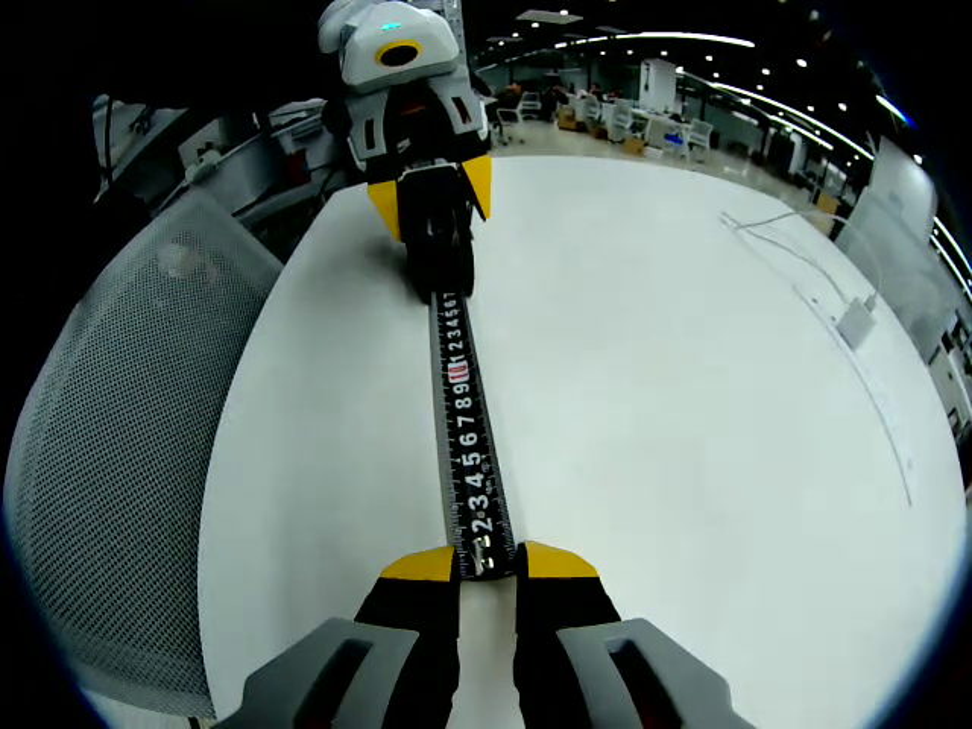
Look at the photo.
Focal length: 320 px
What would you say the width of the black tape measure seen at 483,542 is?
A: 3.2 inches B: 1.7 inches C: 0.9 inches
C: 0.9 inches
